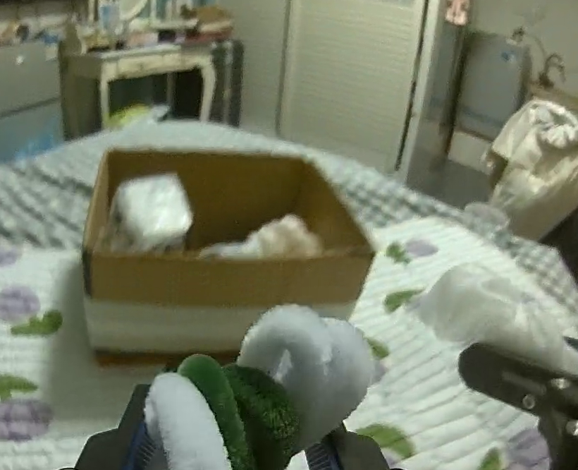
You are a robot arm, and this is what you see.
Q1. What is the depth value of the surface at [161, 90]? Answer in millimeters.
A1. 2468

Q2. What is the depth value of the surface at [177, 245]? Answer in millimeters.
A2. 280

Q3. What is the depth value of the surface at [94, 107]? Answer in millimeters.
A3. 1912

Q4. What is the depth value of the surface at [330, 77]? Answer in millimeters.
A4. 2427

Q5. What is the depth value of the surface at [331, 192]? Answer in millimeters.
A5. 419

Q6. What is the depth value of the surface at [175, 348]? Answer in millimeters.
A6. 315

